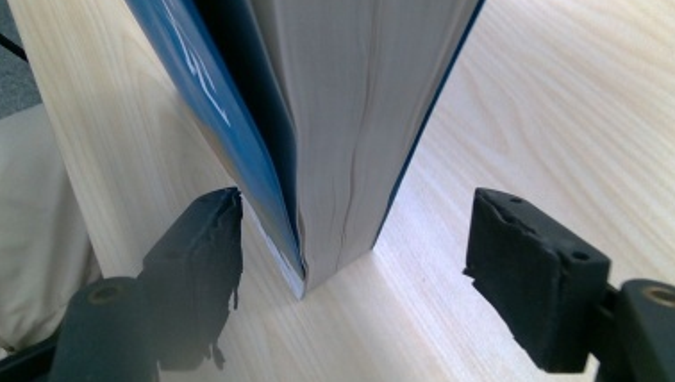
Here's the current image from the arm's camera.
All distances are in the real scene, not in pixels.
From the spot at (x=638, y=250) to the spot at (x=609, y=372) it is 18.6 cm.
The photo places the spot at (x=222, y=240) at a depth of 8.7 cm.
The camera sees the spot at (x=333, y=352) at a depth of 20.0 cm.
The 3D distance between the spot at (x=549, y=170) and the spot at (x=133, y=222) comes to 25.0 cm.
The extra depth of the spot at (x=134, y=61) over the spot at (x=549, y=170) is 4.3 cm.
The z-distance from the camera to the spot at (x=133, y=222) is 23.0 cm.
